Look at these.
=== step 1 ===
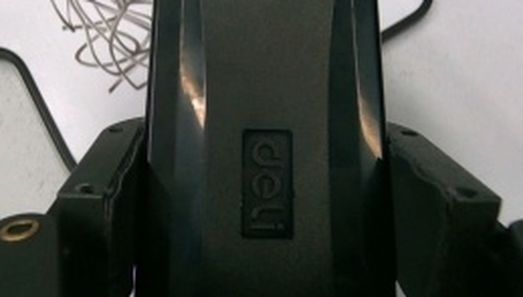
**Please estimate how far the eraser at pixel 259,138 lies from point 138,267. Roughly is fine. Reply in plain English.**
Somewhere around 30 mm.

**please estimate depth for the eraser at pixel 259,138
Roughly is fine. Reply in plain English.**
It's 76 mm away.

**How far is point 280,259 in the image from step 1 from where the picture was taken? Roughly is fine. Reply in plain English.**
About 74 mm from the camera.

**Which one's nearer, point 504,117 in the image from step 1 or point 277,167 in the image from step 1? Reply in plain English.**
Point 277,167 in the image from step 1 is closest.

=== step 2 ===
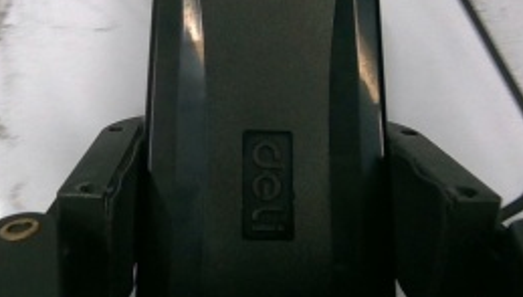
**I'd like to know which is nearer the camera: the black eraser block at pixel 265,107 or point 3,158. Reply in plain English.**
the black eraser block at pixel 265,107

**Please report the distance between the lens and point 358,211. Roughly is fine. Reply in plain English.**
About 77 mm from the camera.

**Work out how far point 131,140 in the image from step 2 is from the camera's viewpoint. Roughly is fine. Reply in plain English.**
The camera is 77 mm from point 131,140 in the image from step 2.

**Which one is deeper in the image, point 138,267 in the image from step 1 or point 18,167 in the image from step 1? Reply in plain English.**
I'd go with point 18,167 in the image from step 1.

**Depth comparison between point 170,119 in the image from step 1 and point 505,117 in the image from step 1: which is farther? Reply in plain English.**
Point 505,117 in the image from step 1 is more distant.

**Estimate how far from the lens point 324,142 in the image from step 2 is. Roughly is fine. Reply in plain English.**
Depth: 77 mm.

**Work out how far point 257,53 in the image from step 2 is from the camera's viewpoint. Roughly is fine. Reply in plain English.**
Looks like 78 mm.

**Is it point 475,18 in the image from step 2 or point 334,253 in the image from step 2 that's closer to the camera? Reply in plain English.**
Pretty sure it's point 334,253 in the image from step 2.

